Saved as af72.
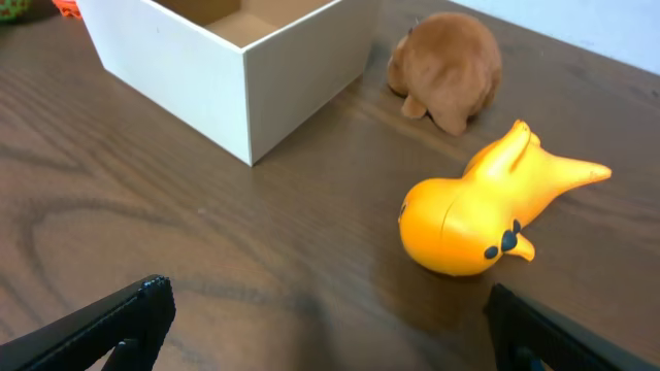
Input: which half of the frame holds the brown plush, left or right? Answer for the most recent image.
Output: right
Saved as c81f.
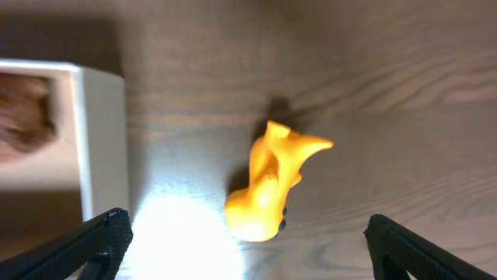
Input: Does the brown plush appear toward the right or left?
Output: left
